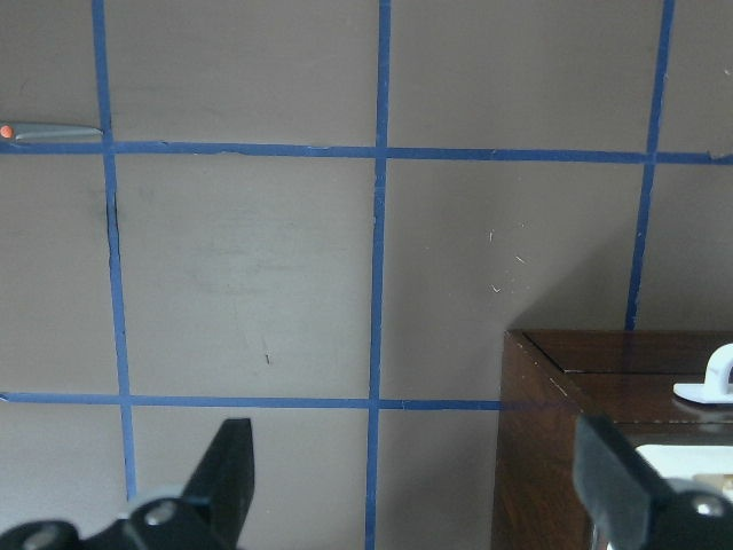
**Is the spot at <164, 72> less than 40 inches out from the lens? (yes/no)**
yes

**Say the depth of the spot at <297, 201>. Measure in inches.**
about 18.9 inches

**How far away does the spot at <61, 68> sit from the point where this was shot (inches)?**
about 18.4 inches

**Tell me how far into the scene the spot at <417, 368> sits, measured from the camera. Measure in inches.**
about 19.8 inches

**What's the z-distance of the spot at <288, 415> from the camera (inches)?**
about 20.0 inches

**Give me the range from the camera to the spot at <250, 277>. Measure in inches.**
about 19.2 inches

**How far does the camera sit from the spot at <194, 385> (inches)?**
about 19.9 inches

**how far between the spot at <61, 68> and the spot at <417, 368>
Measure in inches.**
about 16.5 inches

